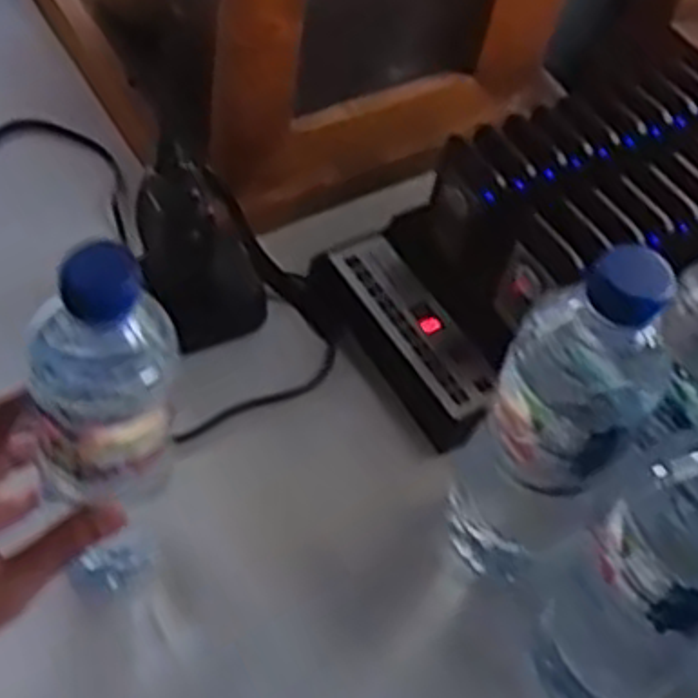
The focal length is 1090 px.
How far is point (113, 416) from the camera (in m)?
0.458
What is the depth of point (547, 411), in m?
0.481
